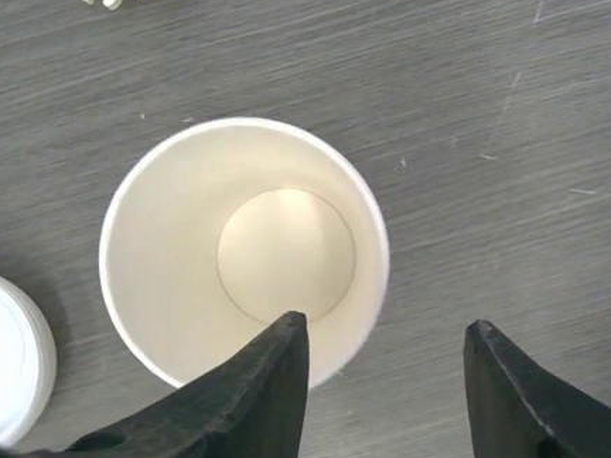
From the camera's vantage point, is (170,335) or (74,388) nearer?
(170,335)

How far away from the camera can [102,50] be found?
0.310 meters

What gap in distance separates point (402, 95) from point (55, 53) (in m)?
0.165

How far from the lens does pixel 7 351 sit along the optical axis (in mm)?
286

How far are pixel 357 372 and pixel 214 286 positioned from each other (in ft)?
0.260

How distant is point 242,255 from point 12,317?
10.1cm

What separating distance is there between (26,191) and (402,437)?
215mm

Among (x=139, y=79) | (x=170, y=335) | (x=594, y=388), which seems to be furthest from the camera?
(x=139, y=79)

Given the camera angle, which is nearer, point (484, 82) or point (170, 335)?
point (170, 335)

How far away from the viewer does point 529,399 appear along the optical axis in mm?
88

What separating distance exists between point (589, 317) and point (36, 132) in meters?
0.279

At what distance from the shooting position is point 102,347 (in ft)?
1.007

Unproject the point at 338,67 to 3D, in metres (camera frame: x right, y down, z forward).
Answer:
(0.017, -0.077, 0.295)

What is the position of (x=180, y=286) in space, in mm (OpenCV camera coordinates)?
(-45, 22, 237)

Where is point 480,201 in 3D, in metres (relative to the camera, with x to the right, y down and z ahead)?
(0.084, -0.013, 0.285)

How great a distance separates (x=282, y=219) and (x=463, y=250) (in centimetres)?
8.6

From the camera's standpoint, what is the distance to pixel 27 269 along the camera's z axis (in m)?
0.313

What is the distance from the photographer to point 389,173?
0.291 metres

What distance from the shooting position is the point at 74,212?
12.22 inches

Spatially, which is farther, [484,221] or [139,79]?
[139,79]

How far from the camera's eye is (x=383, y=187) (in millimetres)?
291

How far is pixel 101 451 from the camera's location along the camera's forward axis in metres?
0.073

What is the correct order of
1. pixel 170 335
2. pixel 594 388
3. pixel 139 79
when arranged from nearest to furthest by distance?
pixel 170 335, pixel 594 388, pixel 139 79
